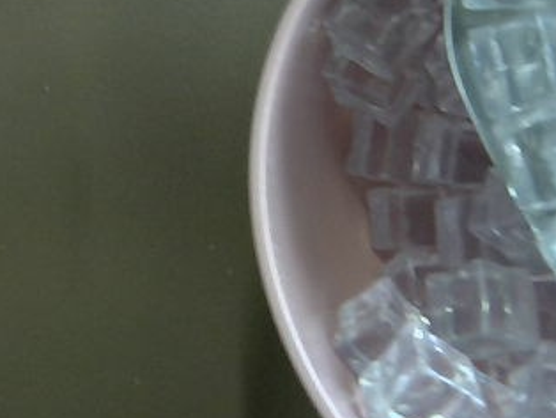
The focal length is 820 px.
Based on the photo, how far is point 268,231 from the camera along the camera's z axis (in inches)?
7.73

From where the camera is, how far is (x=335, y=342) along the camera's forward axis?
0.24 meters

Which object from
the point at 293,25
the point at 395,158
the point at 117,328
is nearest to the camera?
the point at 293,25

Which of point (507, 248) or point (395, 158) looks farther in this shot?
point (395, 158)

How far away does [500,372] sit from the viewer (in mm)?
240

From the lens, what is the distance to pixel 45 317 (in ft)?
0.95

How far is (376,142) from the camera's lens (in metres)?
0.27

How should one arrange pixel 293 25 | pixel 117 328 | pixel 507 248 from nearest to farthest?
pixel 293 25, pixel 507 248, pixel 117 328

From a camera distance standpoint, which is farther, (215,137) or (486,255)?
(215,137)

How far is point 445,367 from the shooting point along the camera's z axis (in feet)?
0.75

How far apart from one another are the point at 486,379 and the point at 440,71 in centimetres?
8.5

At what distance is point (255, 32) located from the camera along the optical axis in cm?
29.9

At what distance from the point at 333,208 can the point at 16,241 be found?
0.378ft

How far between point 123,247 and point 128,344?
3.4 centimetres

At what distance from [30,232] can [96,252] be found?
25 millimetres

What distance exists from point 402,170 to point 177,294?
0.293 feet

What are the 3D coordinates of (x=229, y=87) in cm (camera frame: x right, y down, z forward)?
(-1.8, -4.4, 29.7)

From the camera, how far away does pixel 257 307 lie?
293 millimetres

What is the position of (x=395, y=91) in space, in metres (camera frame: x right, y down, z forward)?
(0.034, -0.035, 0.245)

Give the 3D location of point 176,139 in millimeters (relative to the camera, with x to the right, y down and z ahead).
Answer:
(-37, -25, 295)

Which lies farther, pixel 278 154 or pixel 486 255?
pixel 486 255

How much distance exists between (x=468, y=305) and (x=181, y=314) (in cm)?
10.2

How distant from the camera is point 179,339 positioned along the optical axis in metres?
0.29
